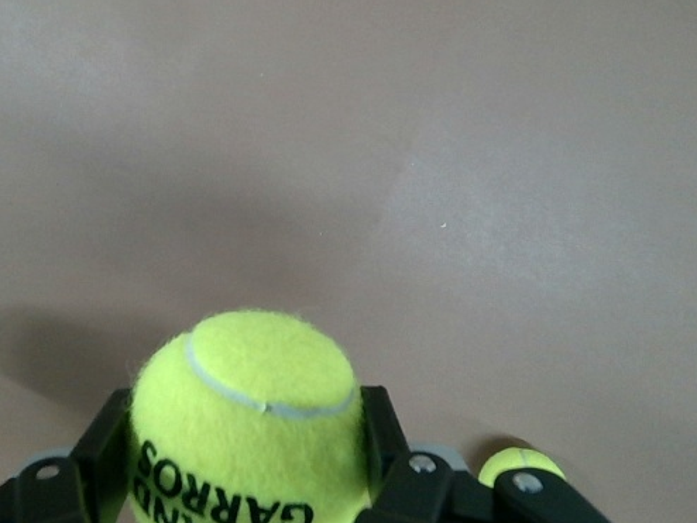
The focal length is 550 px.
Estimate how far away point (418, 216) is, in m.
0.477
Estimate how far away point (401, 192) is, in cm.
47.9
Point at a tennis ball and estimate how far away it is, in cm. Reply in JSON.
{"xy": [246, 412], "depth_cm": 11.9}
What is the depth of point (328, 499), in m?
0.118
